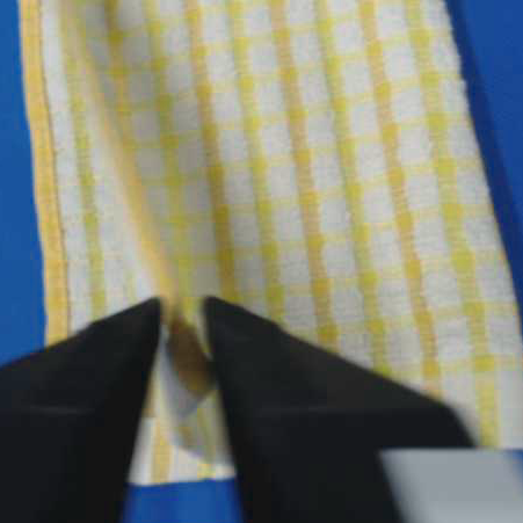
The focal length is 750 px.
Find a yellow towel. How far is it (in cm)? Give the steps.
Position in the image: (313, 175)
Edges: (40, 224), (496, 224)
Size in the image = 496 - 40 = 456 px
Actual size ~ 13.3 cm
Distance from the camera = focal length * actual size / size in the image = 750 * 13.3 / 456 = 21.9 cm
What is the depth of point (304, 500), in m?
0.078
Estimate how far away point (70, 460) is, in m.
0.078
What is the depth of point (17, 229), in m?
0.244
